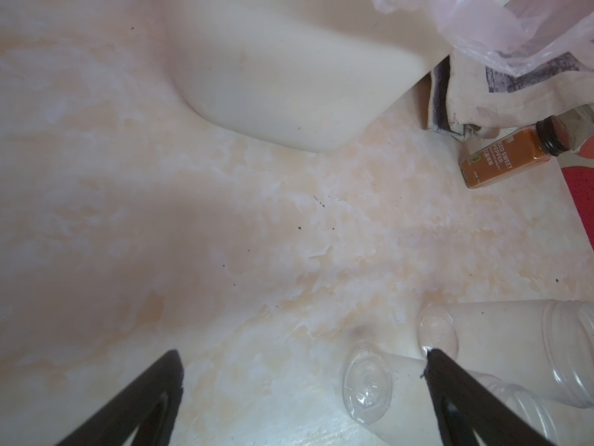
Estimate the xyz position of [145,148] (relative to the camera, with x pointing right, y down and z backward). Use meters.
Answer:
(-0.117, -0.054, -0.196)

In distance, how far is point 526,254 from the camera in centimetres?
36.6

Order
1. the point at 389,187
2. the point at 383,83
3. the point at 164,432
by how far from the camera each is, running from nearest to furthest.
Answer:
the point at 164,432, the point at 383,83, the point at 389,187

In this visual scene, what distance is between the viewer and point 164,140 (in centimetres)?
20.3

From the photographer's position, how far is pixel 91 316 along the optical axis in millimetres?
158

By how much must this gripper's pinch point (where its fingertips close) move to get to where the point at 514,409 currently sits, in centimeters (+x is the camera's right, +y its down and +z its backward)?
(10.7, 3.9, -2.7)

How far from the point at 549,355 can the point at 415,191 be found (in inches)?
7.41

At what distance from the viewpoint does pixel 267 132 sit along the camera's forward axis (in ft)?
0.71

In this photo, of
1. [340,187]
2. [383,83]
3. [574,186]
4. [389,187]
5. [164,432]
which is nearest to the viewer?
[164,432]

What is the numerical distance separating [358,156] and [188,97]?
0.18m

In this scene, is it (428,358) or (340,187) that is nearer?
(428,358)

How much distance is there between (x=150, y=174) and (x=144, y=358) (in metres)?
0.12

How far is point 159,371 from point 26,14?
266mm

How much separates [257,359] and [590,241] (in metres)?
0.73

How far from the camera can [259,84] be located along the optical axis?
0.541 ft

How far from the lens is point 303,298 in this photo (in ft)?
0.70

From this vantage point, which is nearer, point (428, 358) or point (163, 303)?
point (428, 358)

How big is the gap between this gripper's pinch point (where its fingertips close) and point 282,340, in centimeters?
10.9

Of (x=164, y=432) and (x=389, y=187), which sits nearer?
(x=164, y=432)

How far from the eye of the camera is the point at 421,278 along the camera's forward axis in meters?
0.27

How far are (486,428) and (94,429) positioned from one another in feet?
0.32

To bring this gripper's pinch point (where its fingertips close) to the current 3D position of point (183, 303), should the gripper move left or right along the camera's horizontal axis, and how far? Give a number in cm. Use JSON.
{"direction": "left", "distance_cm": 8.3}

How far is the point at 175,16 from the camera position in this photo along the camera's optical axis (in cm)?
14.3

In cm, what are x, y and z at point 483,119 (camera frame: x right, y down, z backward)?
(25.3, -13.1, -32.6)

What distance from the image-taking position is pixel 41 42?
0.613 feet

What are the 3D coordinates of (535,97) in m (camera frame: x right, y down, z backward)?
(0.338, -0.166, -0.337)

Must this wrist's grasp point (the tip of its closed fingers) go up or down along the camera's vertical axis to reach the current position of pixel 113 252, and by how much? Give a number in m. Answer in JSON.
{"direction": "up", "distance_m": 0.031}
